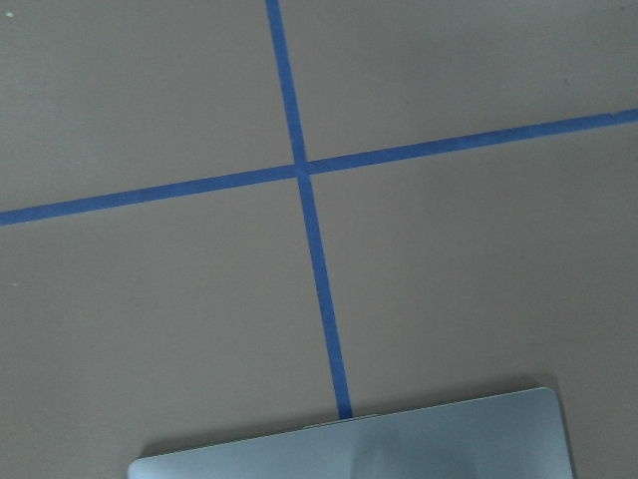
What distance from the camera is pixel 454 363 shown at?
0.332 m

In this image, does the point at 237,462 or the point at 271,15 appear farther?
the point at 271,15

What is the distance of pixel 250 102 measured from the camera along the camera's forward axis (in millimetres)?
341

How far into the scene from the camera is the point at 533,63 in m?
0.343

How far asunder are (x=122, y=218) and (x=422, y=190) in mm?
219

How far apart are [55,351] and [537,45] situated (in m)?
0.417

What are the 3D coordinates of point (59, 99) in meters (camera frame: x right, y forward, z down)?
(-0.191, 0.340, -0.105)

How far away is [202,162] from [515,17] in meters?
0.256

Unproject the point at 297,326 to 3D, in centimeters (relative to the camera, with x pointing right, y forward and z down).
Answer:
(-1.6, 33.3, 6.1)

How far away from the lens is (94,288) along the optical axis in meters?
0.334

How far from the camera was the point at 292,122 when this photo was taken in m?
0.340

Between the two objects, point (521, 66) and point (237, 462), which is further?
point (521, 66)

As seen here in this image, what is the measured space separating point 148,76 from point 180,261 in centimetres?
13.9

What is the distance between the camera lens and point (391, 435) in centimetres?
32.2

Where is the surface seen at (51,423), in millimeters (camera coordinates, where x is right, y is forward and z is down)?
(-191, 329, 129)

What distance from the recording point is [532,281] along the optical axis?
0.335m

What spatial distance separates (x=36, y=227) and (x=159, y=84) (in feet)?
0.448

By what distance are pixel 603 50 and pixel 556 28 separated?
0.039 metres

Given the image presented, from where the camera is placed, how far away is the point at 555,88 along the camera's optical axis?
1.124 feet

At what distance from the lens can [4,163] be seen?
337mm
